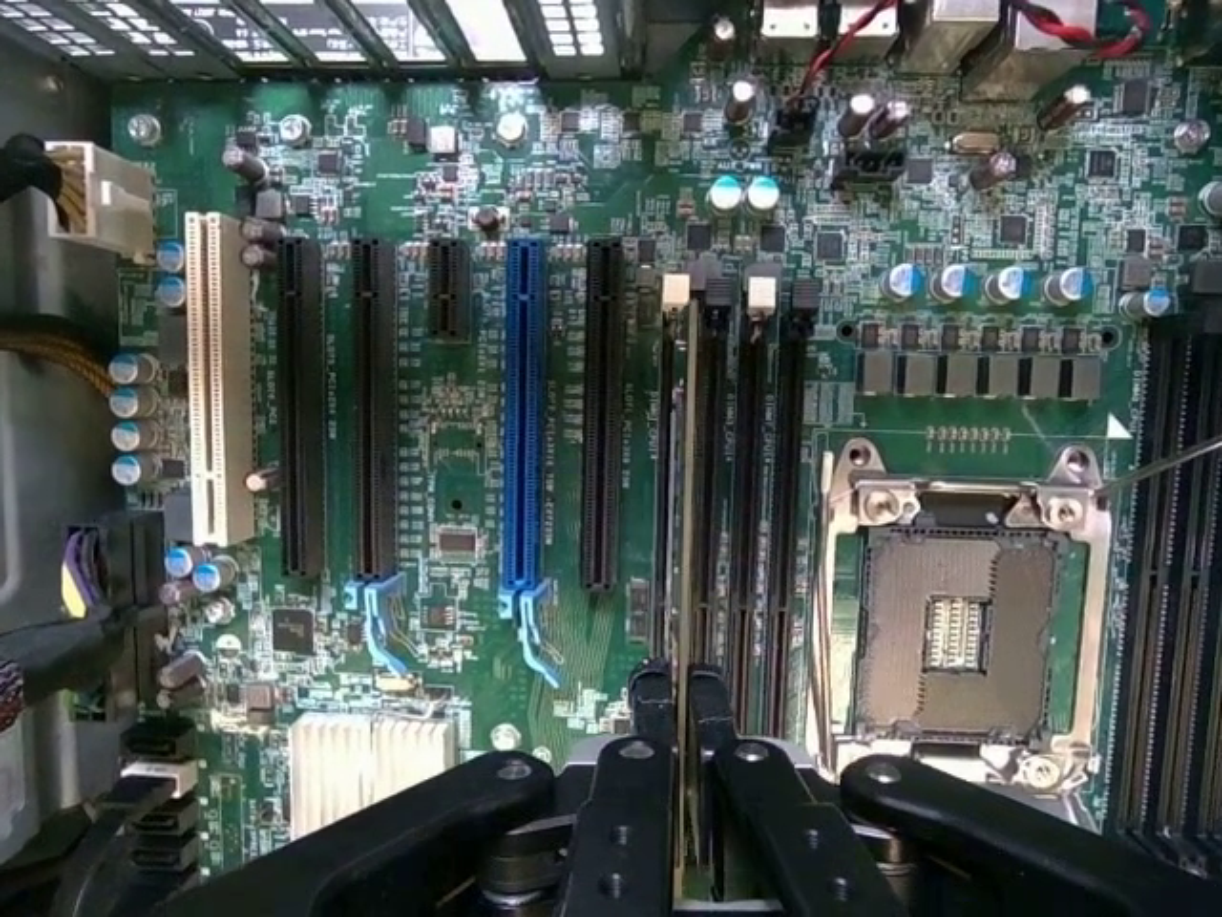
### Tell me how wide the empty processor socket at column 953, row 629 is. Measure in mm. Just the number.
48

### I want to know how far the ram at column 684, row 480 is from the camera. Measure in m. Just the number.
0.197

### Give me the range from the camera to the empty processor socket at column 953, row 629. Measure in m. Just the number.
0.200

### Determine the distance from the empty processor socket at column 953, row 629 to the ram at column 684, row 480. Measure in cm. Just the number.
8.3

